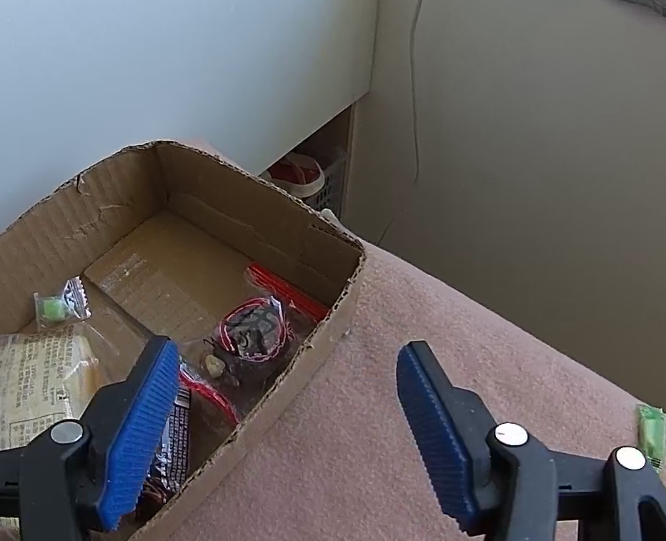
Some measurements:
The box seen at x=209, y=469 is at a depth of 5.6 inches.
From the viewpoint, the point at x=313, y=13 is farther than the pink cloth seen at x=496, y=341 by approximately 7.7 inches.
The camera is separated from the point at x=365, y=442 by 8.3 inches.
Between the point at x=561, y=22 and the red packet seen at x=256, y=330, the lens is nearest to the red packet seen at x=256, y=330.
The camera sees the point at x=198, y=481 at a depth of 5.5 inches.
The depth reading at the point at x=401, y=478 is 7.9 inches.
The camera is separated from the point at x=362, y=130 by 28.0 inches.
